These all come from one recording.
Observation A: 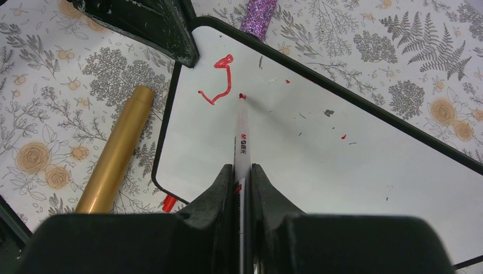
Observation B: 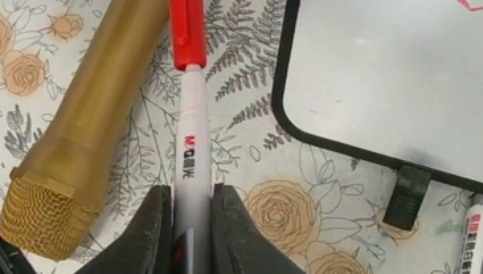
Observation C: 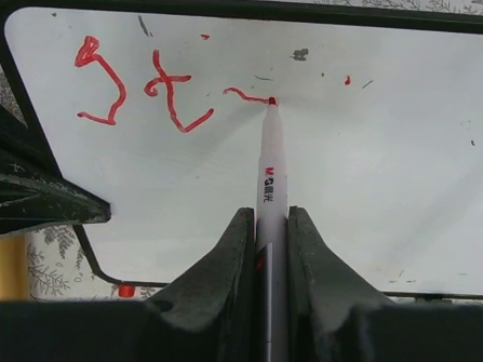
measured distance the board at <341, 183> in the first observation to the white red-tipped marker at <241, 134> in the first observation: 4.3 in
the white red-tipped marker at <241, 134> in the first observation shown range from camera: 6.0 in
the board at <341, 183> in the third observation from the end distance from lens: 8.2 in
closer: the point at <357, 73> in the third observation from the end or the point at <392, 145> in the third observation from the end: the point at <392, 145> in the third observation from the end
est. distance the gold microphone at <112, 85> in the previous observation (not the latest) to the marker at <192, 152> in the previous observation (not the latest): 5.9 in
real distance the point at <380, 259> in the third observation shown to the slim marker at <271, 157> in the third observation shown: 6.4 in
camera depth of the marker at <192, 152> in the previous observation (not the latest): 6.1 in
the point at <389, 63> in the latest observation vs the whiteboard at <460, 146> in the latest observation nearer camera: the point at <389, 63> in the latest observation
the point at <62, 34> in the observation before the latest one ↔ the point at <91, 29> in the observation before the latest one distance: 0.8 in
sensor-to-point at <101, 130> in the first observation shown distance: 12.7 in
